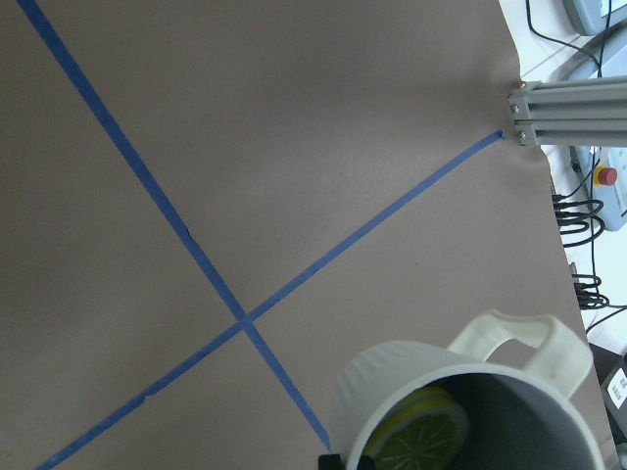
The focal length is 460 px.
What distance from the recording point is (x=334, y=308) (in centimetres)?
46.0

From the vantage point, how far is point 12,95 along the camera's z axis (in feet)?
0.998

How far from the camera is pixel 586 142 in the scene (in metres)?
0.462

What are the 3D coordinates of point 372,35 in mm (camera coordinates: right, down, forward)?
(54, -185, 418)

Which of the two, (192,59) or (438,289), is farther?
(438,289)

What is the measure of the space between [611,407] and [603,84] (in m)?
0.664

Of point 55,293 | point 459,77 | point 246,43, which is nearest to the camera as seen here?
point 55,293

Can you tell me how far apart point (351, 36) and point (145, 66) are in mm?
181

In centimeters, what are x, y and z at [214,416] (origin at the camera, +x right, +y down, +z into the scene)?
(-9.3, 16.6, 42.2)

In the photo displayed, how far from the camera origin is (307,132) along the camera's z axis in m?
0.407

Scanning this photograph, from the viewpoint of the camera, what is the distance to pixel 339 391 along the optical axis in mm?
235

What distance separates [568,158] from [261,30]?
57.5 cm

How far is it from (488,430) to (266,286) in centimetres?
23.6

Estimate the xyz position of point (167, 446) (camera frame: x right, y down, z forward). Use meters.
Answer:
(-0.131, 0.187, 0.407)

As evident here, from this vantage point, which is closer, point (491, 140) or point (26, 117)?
point (26, 117)

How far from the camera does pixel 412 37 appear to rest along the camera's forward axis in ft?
1.433

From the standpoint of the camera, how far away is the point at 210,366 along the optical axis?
41.0cm

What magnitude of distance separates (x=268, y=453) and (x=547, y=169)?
458 mm

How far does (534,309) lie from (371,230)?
0.972 feet

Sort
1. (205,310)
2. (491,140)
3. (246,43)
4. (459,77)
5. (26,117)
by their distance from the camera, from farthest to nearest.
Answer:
1. (491,140)
2. (459,77)
3. (205,310)
4. (246,43)
5. (26,117)

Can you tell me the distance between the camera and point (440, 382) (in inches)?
8.96

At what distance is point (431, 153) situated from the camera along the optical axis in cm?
47.5

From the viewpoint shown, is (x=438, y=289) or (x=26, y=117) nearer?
(x=26, y=117)
